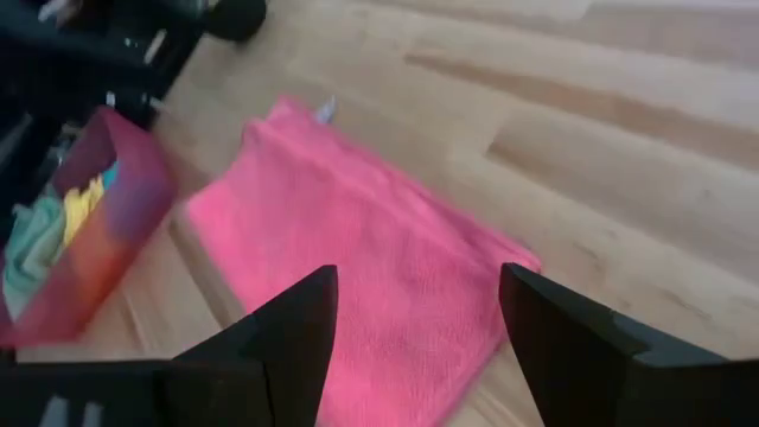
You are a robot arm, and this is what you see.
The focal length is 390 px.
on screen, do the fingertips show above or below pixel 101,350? The fingertips appear above pixel 101,350 in the image.
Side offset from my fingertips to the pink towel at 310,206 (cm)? Around 7.3 cm left.
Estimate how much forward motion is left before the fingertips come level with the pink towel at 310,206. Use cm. Estimated 20.1 cm.
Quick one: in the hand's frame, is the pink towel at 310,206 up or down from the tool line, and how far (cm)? The gripper should go 4.9 cm down.
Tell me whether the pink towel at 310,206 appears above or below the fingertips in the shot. In the shot, the pink towel at 310,206 is above the fingertips.
